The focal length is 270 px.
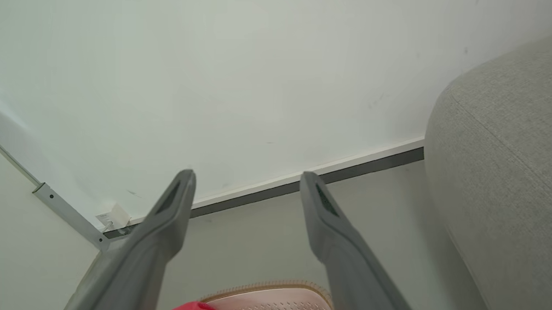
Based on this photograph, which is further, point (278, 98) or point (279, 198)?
point (279, 198)

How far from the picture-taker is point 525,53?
343mm

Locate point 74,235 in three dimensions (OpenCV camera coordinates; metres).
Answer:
(-0.653, 0.263, 0.799)

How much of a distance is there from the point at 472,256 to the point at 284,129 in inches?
18.54

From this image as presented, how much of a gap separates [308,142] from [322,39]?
0.260 metres

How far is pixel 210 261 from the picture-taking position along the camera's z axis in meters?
0.756

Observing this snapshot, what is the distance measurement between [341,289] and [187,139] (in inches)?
28.89

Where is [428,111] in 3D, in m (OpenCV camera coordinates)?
(0.356, -0.103, 0.661)

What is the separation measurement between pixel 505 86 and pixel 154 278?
401 mm

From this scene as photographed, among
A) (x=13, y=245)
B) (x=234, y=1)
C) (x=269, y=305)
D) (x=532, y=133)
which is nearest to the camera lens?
(x=532, y=133)

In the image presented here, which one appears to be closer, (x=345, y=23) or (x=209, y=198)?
(x=345, y=23)

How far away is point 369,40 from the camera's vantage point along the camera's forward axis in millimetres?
575

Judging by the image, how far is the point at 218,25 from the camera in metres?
0.572

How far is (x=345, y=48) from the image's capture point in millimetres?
587

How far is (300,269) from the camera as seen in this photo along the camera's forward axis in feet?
2.048

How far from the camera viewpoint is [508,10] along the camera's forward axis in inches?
20.76

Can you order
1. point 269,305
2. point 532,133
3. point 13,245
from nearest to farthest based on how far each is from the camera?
point 532,133 → point 269,305 → point 13,245

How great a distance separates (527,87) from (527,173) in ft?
0.360

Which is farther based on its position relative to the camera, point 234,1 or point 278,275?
point 278,275

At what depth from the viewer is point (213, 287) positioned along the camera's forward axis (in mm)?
680

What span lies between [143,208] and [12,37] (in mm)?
624

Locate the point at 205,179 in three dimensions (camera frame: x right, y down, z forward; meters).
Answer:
(-0.226, 0.077, 0.832)

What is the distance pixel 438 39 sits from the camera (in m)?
0.567
